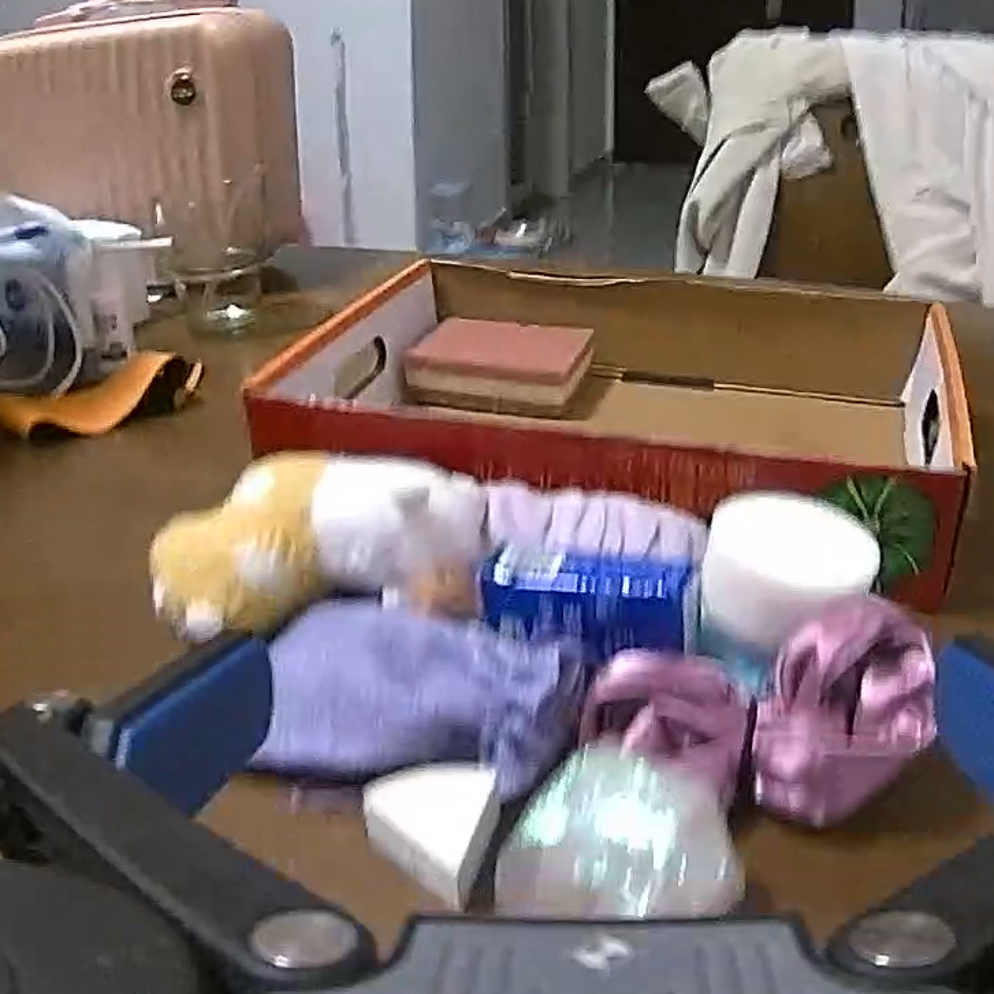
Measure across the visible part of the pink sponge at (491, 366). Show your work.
Real span ≈ 11.0 cm
Edge pixels: (404, 358), (588, 375)
Span in pixels = √((588 - 404)² + (375 - 358)²) = 185 px
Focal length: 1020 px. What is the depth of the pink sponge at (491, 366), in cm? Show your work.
Distance from the camera = focal length · real span / span in pixels = 1020 · 11.0 / 185 = 60.6 cm
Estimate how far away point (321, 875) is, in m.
0.282
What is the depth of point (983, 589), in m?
0.431
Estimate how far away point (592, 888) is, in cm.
22.5
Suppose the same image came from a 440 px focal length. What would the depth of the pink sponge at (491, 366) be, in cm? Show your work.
Distance from the camera = focal length · real span / span in pixels = 440 · 11.0 / 185 = 26.2 cm
